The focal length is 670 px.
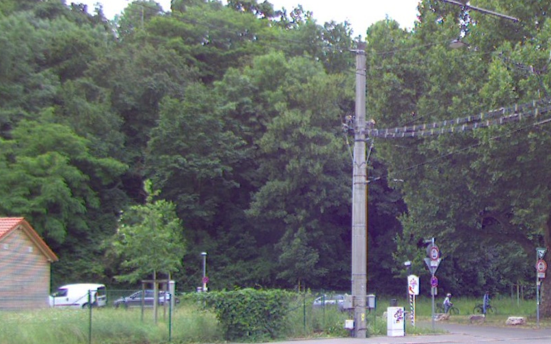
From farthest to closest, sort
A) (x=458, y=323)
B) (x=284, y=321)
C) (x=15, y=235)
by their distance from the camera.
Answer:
1. (x=15, y=235)
2. (x=458, y=323)
3. (x=284, y=321)

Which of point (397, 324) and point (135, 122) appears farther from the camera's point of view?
point (135, 122)

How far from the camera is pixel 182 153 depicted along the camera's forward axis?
52.6m

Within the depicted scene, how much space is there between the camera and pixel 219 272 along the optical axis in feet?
178

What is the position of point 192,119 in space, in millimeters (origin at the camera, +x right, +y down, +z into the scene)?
(-6018, -3722, 54690)

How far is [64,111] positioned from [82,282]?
17.6 meters

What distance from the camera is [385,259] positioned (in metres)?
53.8

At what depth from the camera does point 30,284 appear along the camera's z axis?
37072mm

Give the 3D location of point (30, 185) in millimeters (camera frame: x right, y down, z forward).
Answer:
(-17300, 1256, 53626)

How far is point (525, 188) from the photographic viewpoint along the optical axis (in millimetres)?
30396

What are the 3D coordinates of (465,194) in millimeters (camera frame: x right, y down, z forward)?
(10225, 1028, 35651)

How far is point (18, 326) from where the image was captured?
22.1m

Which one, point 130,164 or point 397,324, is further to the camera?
point 130,164

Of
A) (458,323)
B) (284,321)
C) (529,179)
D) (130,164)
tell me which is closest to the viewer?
(284,321)

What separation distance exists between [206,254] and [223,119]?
10503mm

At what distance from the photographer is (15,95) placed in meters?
64.0

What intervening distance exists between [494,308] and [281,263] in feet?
65.4

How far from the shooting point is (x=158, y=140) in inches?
2196

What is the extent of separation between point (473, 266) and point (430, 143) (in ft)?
84.2

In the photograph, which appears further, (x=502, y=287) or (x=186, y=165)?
(x=502, y=287)

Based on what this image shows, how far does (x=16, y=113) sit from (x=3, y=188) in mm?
10605

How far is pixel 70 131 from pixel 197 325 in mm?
34379

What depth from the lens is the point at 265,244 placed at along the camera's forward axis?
184ft
